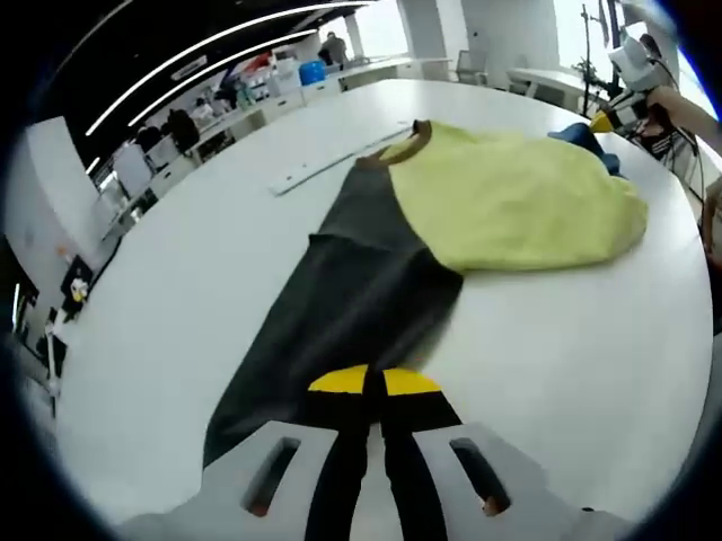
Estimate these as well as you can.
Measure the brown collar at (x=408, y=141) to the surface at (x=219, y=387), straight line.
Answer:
34.6 cm
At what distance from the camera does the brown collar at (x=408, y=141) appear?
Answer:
28.8 cm
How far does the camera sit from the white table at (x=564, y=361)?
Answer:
10.6 cm
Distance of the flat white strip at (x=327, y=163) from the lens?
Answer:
32.3 cm
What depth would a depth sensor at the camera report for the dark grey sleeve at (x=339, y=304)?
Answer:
15.0 cm
